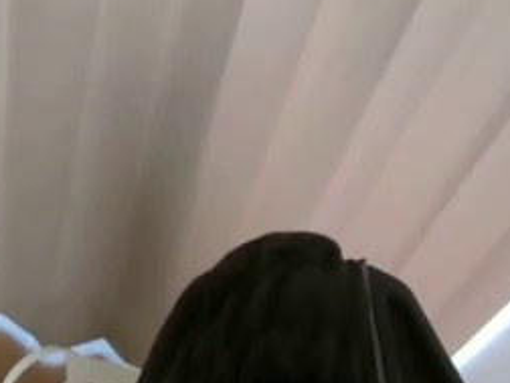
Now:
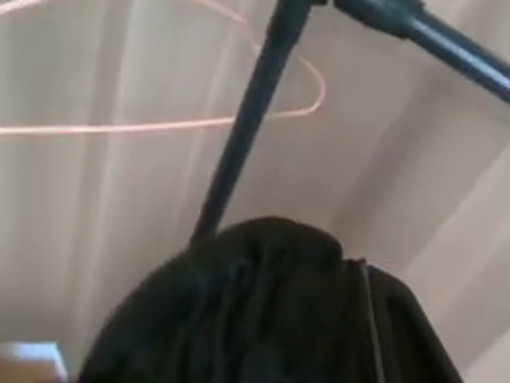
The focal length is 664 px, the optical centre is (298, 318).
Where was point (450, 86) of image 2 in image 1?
out of view
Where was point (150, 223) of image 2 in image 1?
out of view
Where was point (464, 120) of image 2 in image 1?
out of view
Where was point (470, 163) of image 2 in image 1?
out of view
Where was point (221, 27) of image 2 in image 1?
out of view
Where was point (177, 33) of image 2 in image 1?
out of view
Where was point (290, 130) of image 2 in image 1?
out of view
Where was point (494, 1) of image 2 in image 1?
out of view
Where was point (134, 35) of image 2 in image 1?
out of view
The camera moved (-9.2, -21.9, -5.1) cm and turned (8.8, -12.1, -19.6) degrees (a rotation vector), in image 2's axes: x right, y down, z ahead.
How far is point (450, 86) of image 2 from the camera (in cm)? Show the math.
Match in image 1: out of view, so can't triangulate
Depth by eye ≈ 71.4 cm
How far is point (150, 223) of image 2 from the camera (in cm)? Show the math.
Match in image 1: out of view, so can't triangulate
Depth by eye ≈ 109.3 cm
